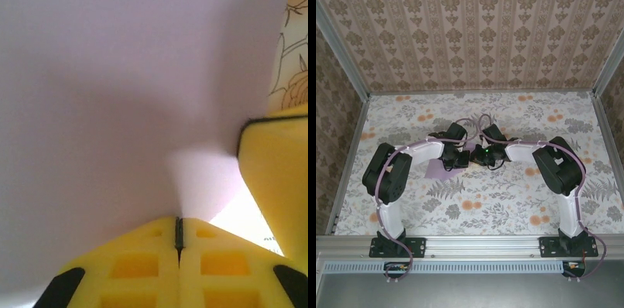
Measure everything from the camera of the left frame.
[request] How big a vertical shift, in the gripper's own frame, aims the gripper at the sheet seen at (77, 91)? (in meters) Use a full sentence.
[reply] In end-effector coordinates, the vertical delta from the gripper's pointing axis to the sheet seen at (77, 91) is 0.046 m up.
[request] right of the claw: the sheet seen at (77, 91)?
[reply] no
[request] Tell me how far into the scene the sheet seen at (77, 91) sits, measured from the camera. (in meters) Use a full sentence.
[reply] The estimated depth of the sheet seen at (77, 91) from the camera is 0.076 m.
